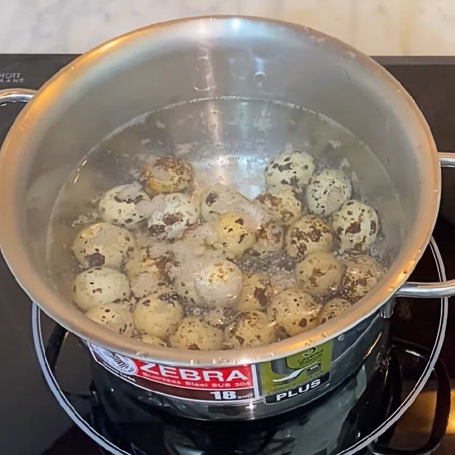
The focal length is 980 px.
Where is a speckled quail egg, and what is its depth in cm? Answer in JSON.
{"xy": [103, 245], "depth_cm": 52.8}
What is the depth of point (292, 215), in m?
0.54
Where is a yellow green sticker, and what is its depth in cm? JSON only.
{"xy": [295, 373], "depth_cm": 41.9}
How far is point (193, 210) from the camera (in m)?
0.55
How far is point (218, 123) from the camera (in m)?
0.60
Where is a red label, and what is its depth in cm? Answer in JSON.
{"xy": [183, 378], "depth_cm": 41.2}
